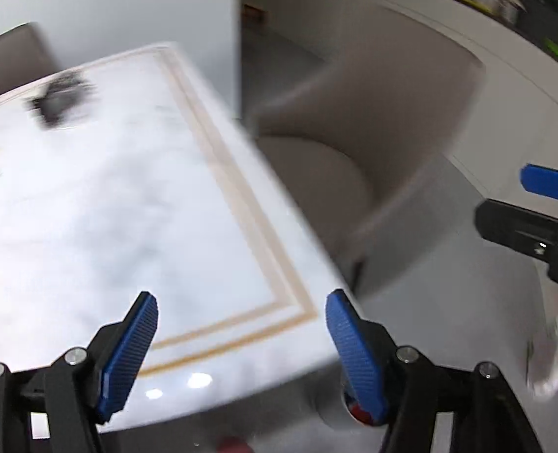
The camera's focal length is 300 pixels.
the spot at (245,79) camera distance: 202.0 cm
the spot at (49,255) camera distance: 24.0 cm
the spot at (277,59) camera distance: 233.2 cm
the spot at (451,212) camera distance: 136.7 cm
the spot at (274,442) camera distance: 73.2 cm
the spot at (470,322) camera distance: 100.9 cm
